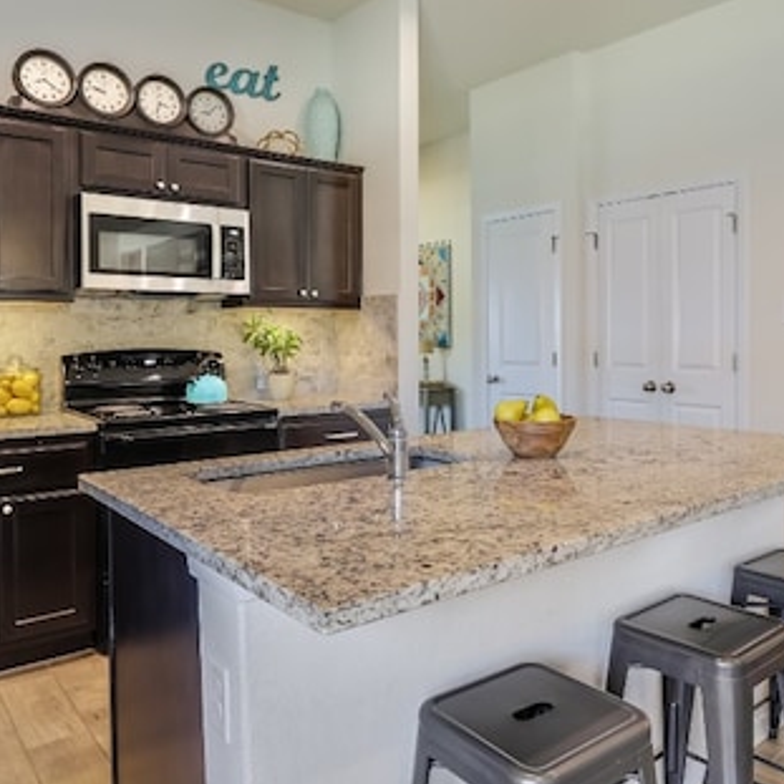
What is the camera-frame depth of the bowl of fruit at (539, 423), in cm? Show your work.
Opposite edges: (493, 424), (576, 424)
True span across the line of sight ~ 22.3 cm
Apparent span = 576 - 493 = 83 px
Focal length ~ 750 px
Distance from the camera = focal length * true span / apparent span = 750 * 22.3 / 83 = 201.5 cm
